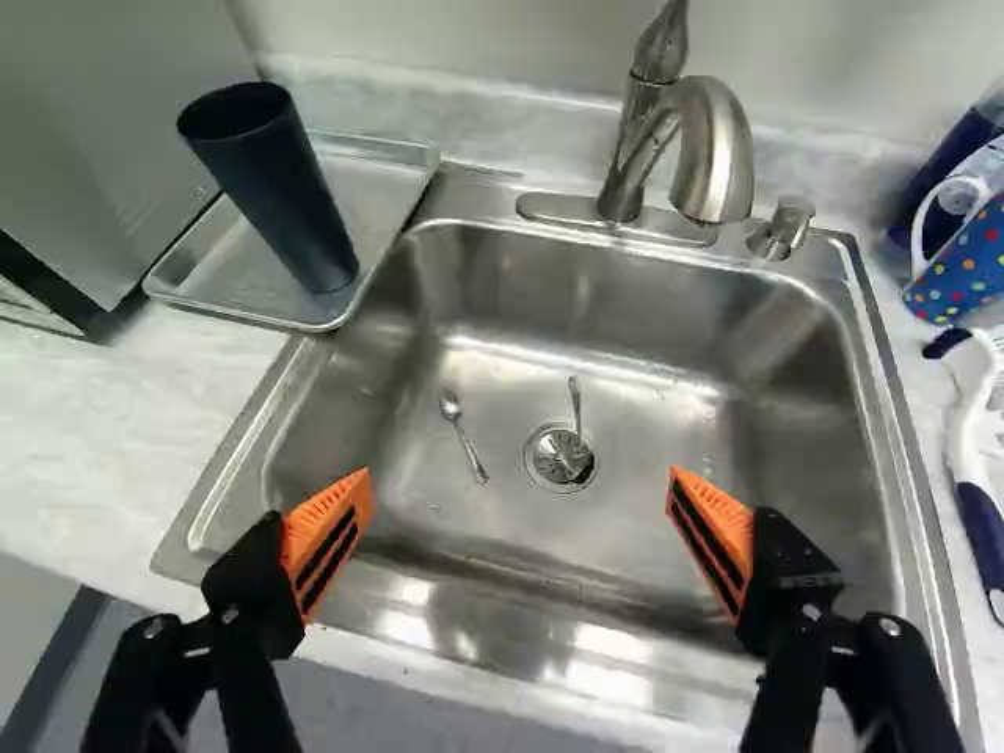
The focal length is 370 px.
Operator: Scanning the image column by column from left to right, which do you reach first, the faucet or the dark cup?
Options: the dark cup | the faucet
Robot: the dark cup
Operator: Along the image's horizontal, which way should someone push the faucet to move it toward the dark cup, right or left?
Options: right | left
Robot: left
Operator: Would the metal tray at (217, 270) appear on the left or right if this photo were shown unmirrored?
Options: right | left
Robot: left
